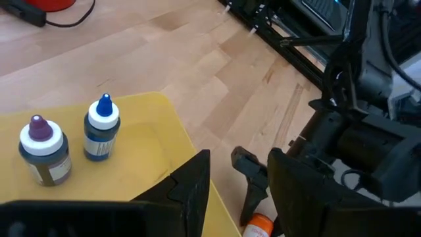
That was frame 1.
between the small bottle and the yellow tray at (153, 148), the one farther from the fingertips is the yellow tray.
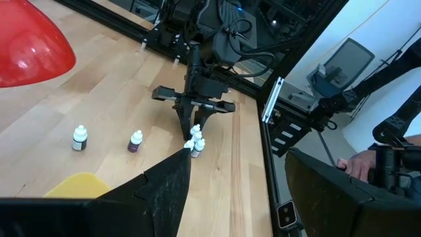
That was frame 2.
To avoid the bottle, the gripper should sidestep right.
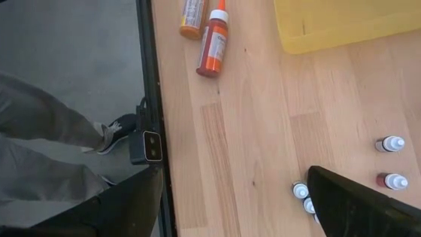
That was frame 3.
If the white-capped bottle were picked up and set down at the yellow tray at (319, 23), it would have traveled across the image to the left.
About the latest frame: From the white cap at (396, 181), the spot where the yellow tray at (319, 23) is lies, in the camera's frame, 2.1 inches left, 8.3 inches up and 3.0 inches forward.
